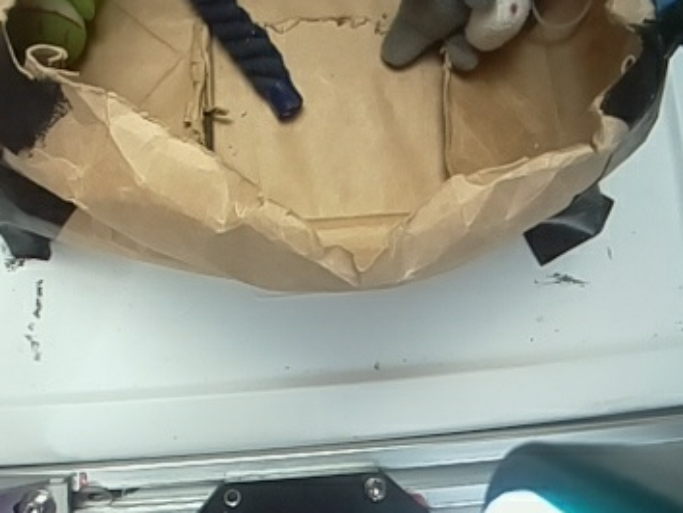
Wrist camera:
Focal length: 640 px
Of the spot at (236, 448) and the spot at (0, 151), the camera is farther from the spot at (236, 448).
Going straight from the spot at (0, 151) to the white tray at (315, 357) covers 16 cm.
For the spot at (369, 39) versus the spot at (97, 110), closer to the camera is the spot at (97, 110).
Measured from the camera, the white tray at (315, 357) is 28 cm away.
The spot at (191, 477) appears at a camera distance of 27 cm.
